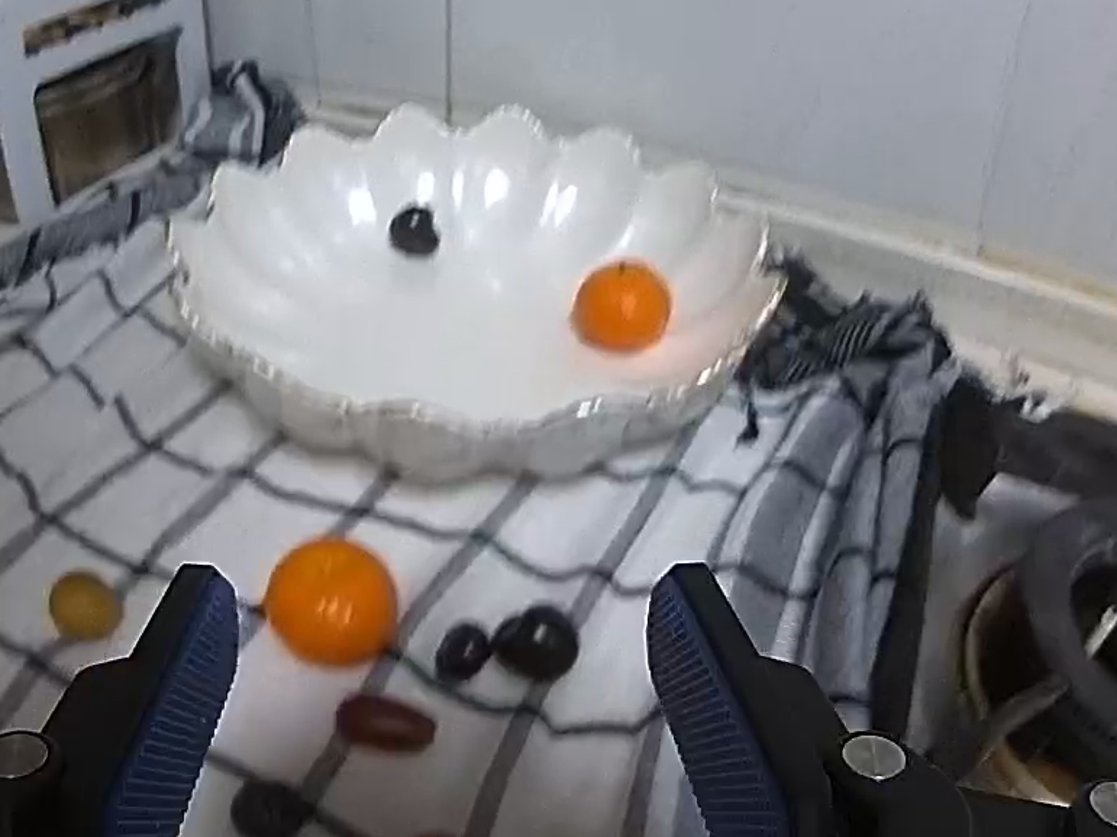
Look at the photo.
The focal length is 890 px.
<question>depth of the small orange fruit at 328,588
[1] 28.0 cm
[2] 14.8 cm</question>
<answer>[1]</answer>
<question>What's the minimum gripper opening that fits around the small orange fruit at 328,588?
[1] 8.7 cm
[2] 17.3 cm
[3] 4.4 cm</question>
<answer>[3]</answer>
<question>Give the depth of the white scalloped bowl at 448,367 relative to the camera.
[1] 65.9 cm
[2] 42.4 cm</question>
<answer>[2]</answer>
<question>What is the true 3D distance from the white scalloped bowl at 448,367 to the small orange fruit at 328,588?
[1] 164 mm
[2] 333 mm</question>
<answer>[1]</answer>
